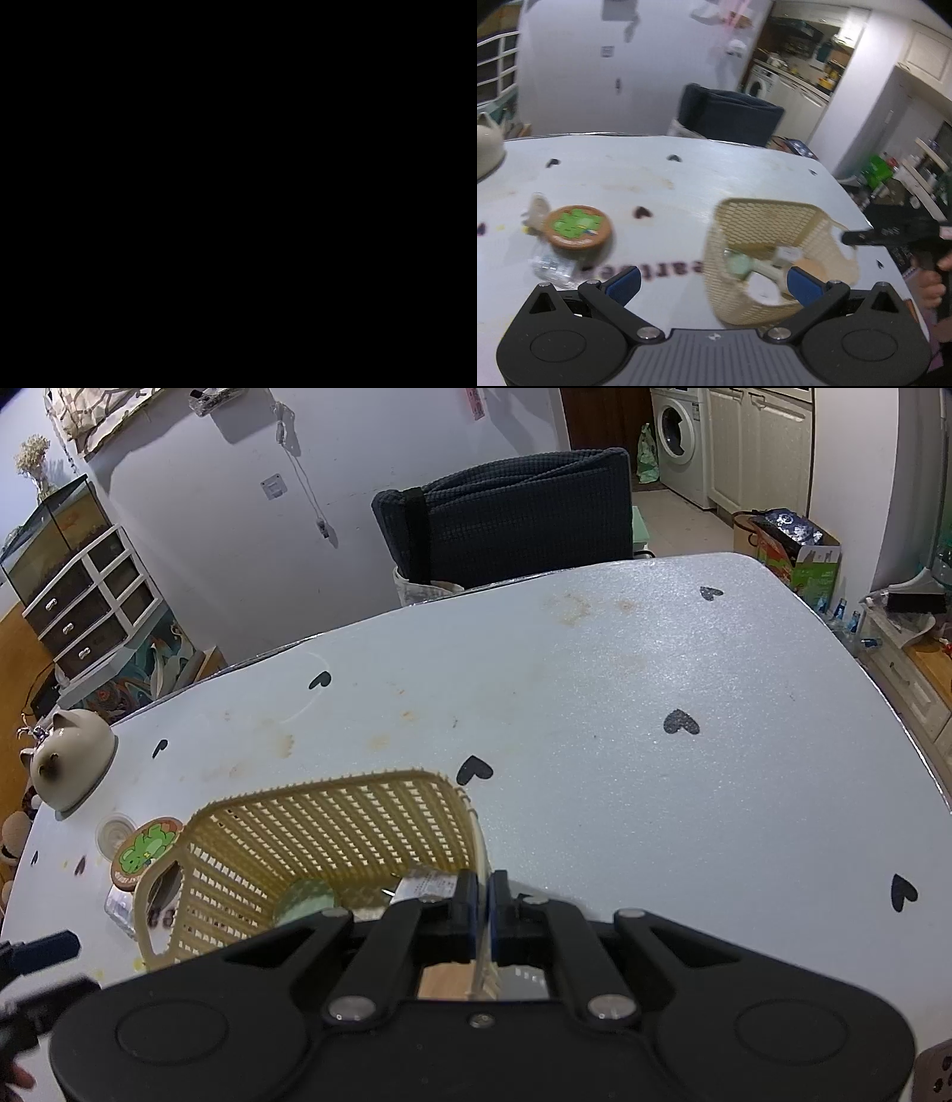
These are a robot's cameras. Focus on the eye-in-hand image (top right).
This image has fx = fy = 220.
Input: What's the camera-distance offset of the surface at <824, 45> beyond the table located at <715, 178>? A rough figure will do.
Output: 143 cm.
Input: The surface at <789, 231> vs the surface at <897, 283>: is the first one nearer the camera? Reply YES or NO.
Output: YES.
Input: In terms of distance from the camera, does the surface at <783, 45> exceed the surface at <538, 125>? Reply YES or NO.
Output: YES.
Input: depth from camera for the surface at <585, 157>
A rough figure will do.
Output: 38 cm.
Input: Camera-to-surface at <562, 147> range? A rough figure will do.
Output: 38 cm.
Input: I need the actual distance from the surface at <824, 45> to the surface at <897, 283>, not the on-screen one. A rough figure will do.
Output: 290 cm.
